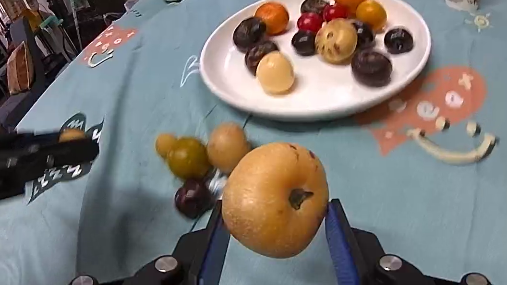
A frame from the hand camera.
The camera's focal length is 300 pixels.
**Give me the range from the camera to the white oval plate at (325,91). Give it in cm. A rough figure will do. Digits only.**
28

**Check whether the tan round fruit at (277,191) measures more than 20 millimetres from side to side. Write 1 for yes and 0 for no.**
1

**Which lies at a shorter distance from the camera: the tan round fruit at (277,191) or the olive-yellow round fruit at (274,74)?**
tan round fruit

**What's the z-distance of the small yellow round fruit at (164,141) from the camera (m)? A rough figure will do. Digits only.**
0.27

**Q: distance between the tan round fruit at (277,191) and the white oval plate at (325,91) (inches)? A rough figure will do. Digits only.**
8

